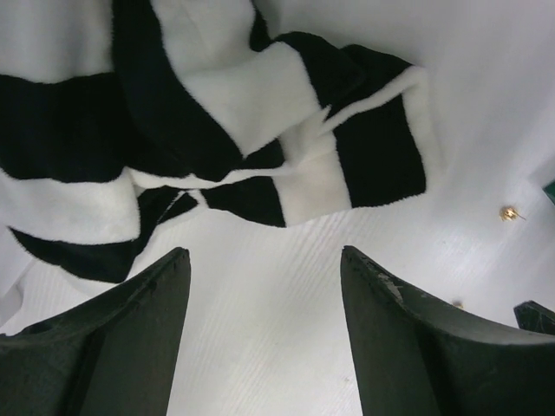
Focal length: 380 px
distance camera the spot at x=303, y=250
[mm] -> Roughly 313 mm
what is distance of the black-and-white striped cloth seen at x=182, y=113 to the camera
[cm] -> Roughly 17 cm
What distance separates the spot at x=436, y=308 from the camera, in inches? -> Roughly 3 in
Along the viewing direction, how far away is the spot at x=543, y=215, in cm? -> Roughly 30 cm
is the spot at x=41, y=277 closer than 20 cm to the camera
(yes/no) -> No
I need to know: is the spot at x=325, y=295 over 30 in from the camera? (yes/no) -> No
